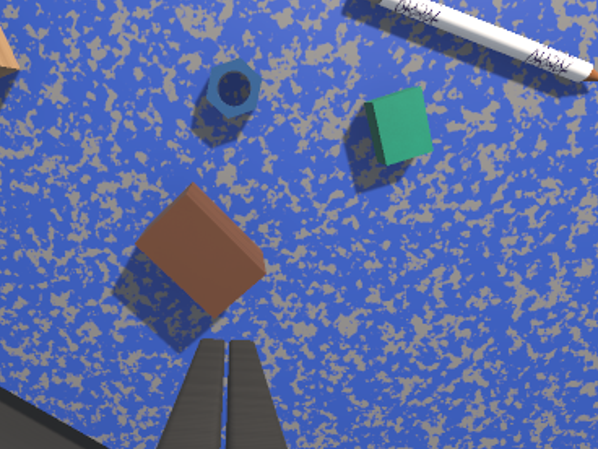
Q1. How far away from the viewer does the nut at (233, 67) sit?
A: 166.1 centimeters B: 81.9 centimeters C: 40.4 centimeters D: 19.9 centimeters
A1. D

Q2. How far away from the viewer does the pen at (475, 30) sit?
A: 93.2 centimeters B: 45.0 centimeters C: 192.9 centimeters D: 21.7 centimeters
A2. D

Q3. How far away from the viewer does the block at (203, 251) sit?
A: 38.6 centimeters B: 10.5 centimeters C: 20.1 centimeters D: 5.5 centimeters
A3. C

Q4. How far away from the viewer does the point at (150, 430) sit?
A: 26.6 centimeters B: 14.8 centimeters C: 47.8 centimeters
A4. A

